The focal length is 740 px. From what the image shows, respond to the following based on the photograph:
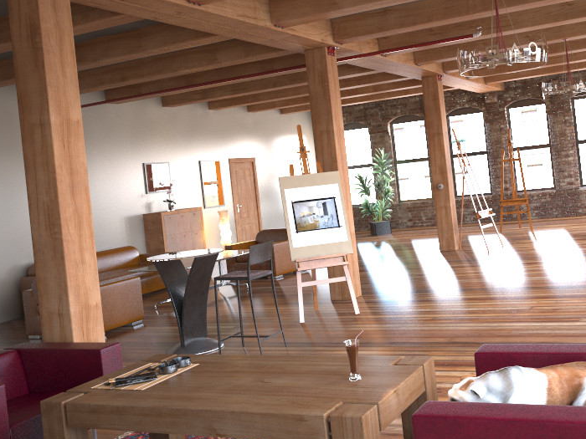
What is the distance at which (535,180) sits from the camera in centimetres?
1686

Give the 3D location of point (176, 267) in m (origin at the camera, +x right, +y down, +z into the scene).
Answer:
(-1.13, 0.47, 7.34)

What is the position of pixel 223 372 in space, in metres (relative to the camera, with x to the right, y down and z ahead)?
(-0.36, 0.79, 3.93)

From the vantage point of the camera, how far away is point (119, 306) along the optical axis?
28.7ft

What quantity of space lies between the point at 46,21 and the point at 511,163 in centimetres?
1188

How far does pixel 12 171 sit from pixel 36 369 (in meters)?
6.45

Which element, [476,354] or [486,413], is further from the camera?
[476,354]

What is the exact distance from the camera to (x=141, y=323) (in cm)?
911

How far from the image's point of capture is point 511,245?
12685mm

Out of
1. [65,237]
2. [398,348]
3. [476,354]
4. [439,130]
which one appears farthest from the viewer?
[439,130]

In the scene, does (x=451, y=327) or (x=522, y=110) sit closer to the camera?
(x=451, y=327)

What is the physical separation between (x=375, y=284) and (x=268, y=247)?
3.56 meters

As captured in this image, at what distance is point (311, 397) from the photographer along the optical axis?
330 cm

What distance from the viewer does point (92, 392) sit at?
12.6 ft

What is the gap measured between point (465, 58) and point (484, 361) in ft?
11.9

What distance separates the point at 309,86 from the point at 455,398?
6385 mm

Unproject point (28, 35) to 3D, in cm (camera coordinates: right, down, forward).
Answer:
(-179, -125, 508)

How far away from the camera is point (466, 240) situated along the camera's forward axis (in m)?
14.3

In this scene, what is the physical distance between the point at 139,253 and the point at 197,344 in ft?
18.6

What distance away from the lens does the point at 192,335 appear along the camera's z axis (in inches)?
283

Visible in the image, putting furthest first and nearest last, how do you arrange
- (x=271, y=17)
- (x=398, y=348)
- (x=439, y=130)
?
(x=439, y=130) > (x=271, y=17) > (x=398, y=348)

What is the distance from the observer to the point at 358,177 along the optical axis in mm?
17854

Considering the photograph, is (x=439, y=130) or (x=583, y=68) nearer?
(x=439, y=130)
